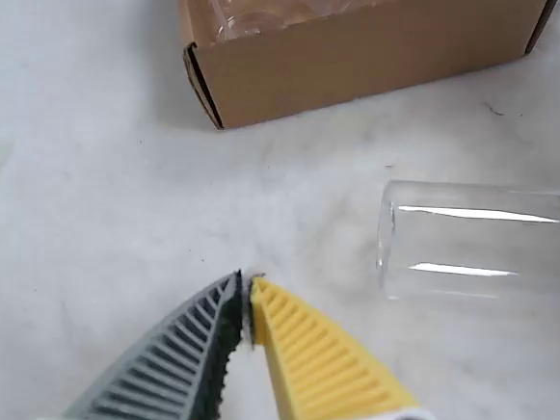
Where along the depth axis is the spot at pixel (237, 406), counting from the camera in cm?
16.1
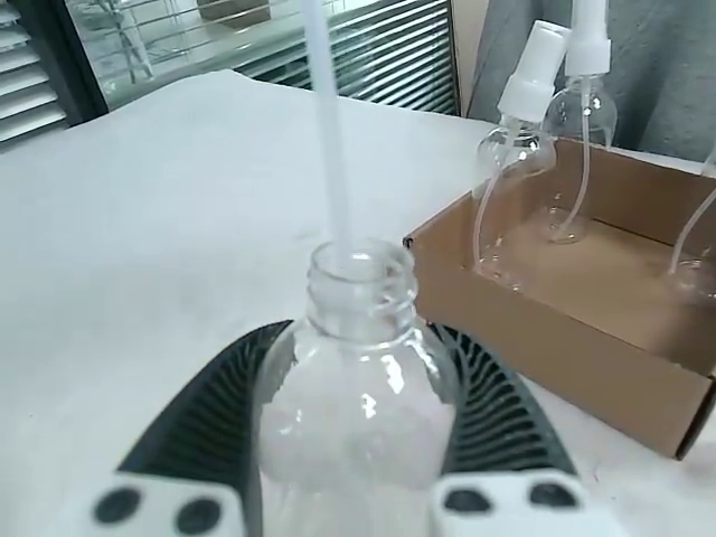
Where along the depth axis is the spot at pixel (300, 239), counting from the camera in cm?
41.0
